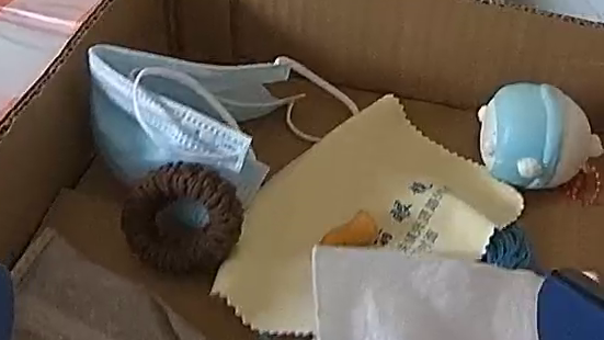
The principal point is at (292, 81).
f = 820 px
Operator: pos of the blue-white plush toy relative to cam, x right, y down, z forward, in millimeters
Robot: [105, 22, 328]
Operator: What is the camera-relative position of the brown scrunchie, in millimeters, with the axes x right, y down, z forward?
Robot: [-37, 53, 314]
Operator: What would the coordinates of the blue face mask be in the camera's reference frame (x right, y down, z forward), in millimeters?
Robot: [-44, 14, 312]
